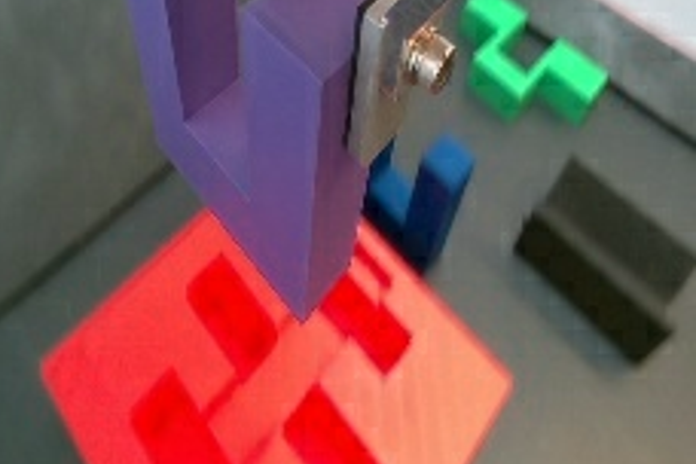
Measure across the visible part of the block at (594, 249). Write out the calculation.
Actual size ≈ 13.4 cm
Opposite edges: (541, 205), (665, 309)
Size in the image = sqrt((665 - 541)^2 + (309 - 205)^2) = 162 px
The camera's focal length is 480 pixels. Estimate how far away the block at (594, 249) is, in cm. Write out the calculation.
Distance = focal length * actual size / size in the image = 480 * 13.4 / 162 = 39.7 cm
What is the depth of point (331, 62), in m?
0.125
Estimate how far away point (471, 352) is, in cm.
33.5
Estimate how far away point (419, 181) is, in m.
0.369
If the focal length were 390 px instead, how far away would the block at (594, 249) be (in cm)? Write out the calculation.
Distance = focal length * actual size / size in the image = 390 * 13.4 / 162 = 32.3 cm
